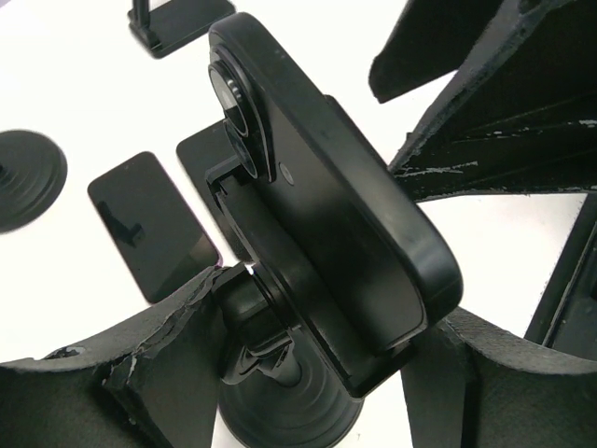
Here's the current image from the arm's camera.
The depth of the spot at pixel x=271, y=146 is 3.4 in.
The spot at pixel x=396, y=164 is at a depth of 5.4 in.
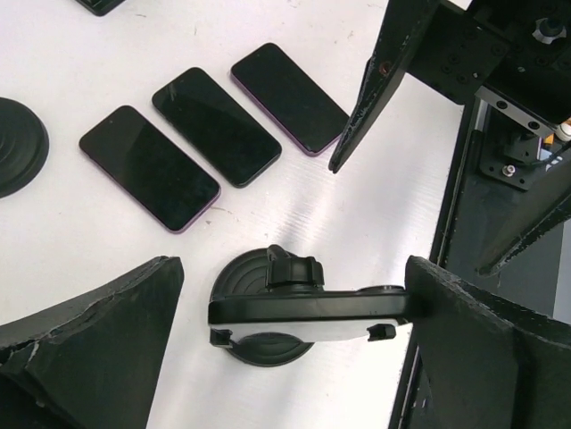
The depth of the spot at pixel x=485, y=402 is 3.3 in.
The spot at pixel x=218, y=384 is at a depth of 14.0 in.
